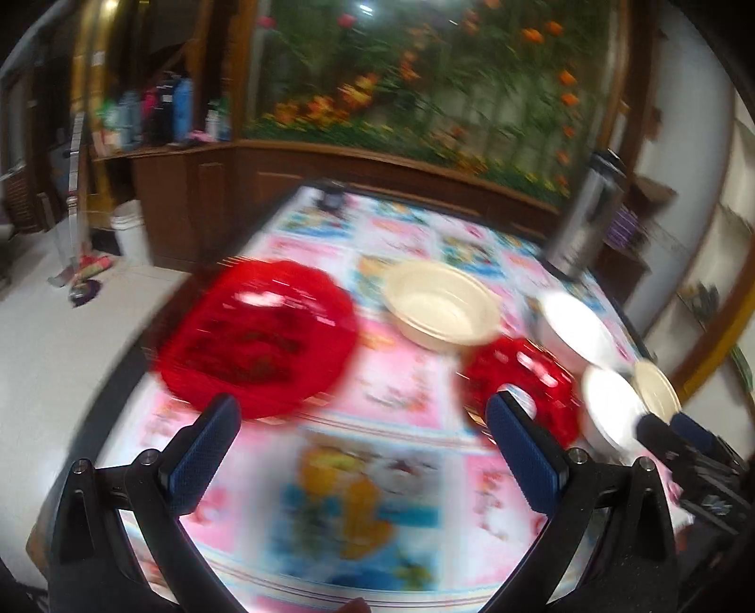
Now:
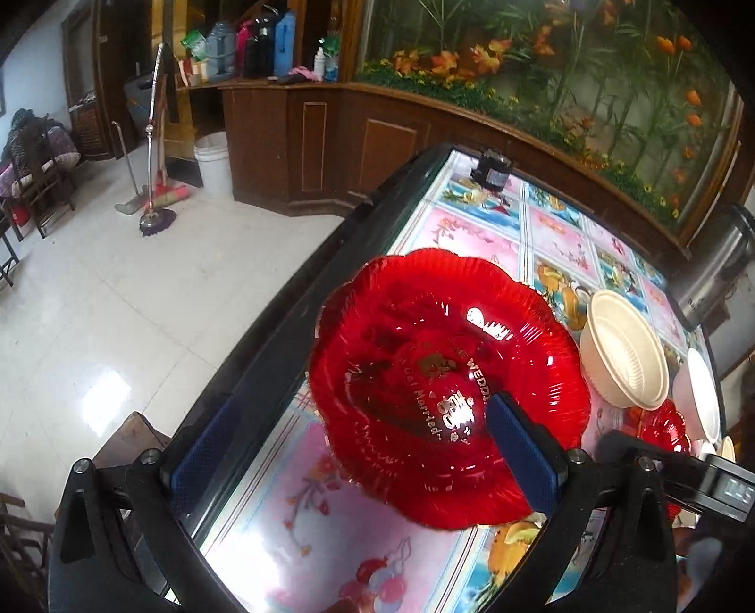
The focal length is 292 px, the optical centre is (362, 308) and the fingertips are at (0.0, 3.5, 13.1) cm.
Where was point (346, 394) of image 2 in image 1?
[185, 361]
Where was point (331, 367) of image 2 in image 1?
[176, 348]
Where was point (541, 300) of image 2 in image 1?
[323, 277]
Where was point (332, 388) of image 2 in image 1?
[176, 358]
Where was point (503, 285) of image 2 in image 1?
[293, 273]
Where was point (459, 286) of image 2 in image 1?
[263, 282]
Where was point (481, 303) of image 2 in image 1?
[277, 290]
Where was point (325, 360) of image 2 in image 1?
[173, 342]
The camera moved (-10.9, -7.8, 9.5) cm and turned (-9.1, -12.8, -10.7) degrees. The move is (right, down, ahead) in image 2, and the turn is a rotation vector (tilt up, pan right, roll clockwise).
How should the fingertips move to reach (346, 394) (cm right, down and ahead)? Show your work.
Same point in image 1: (185, 361)
Lens distortion: large, but it has little effect on this depth
Corrected for the turn = (185, 361) rotated by (9.1, 12.8, 10.7) degrees = (264, 287)
Shift in y = 287 - 394 = -107 px
Pixels from centre = 287 - 308 = -21 px
Depth = (focal length × move down - pixels from centre × move ahead) / shift = (292 × (-7.8) - (-21) × 9.5) / (-107) = (-2277.6 - (-199.5)) / (-107) = -2078.1 / (-107) = 19.4 cm
Right of the camera = (x - centre x) × depth / focal length = (346 - 362) × 19.4 / 292 = -1.1 cm
Down from the camera = (y - centre y) × depth / focal length = (394 - 308) × 19.4 / 292 = 5.7 cm
From the fingertips = (right, down, depth) - fingertips = (-1.1, 5.7, 19.4) - (0.0, 3.5, 13.1) = (-1.1, 2.2, 6.3) cm
Would closing now pinch that exact spot? no
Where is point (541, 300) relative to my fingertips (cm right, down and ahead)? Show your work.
Same point in image 1: (323, 277)
Lens distortion: too large to triangulate
Depth ≈ 20.9 cm
Right of the camera ≈ 14.8 cm
Down from the camera ≈ -0.7 cm
From the fingertips = (right, down, depth) - fingertips = (14.8, -0.7, 20.9) - (0.0, 3.5, 13.1) = (14.8, -4.2, 7.8) cm
Would closing now pinch that exact spot? no
